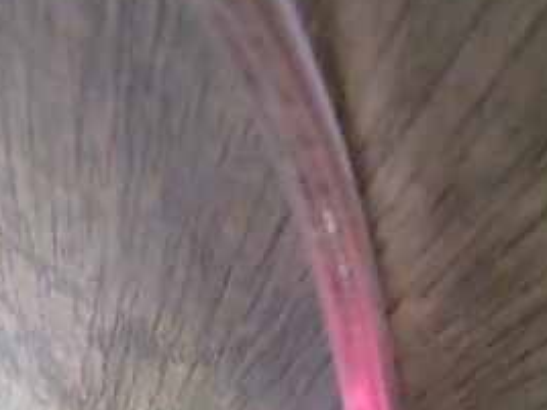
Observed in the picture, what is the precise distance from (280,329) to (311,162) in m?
0.02

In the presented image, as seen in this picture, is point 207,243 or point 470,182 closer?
point 470,182

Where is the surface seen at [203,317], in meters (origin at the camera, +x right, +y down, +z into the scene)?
(-0.006, 0.011, 0.075)

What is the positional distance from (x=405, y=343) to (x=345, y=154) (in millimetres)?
20

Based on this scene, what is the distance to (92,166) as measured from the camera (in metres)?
0.06

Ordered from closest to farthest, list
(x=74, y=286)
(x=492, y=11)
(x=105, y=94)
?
(x=492, y=11), (x=105, y=94), (x=74, y=286)

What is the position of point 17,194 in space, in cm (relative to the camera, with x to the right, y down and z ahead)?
(-2.3, -0.1, 7.5)

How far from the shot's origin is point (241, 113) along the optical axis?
0.164ft

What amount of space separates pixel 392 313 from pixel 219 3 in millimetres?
26

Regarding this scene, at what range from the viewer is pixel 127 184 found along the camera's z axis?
0.208ft

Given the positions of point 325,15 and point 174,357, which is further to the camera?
point 174,357

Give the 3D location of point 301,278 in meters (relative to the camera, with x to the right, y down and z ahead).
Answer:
(0.002, 0.006, 0.061)

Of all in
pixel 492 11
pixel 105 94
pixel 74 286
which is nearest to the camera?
pixel 492 11

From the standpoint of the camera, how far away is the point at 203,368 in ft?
0.28

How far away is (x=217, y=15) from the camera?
0.04 m

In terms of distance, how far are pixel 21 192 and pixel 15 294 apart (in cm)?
2.6

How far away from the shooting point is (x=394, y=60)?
4.0cm

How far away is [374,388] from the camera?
0.215 feet

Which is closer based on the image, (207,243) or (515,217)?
(515,217)

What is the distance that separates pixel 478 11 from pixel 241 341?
0.05m

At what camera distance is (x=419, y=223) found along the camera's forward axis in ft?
0.16

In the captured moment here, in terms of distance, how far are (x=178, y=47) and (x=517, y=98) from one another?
0.02 metres

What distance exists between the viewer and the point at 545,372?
0.05m
